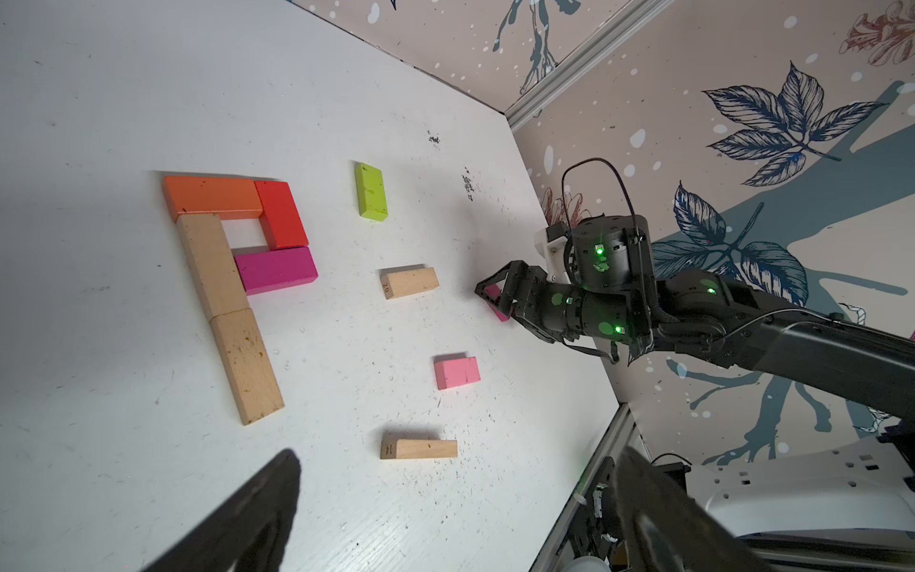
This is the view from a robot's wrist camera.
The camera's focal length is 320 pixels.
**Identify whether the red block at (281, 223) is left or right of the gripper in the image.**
Left

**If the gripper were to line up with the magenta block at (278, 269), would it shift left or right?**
Left

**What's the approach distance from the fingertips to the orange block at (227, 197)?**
~0.197 m

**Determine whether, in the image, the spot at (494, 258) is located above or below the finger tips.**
Above

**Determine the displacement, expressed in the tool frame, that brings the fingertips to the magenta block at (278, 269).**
Left by 0.149 m, down by 0.026 m and forward by 0.182 m

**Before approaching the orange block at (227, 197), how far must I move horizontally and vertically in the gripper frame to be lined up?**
Left by 0.184 m and up by 0.026 m

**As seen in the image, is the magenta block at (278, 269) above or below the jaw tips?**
Above

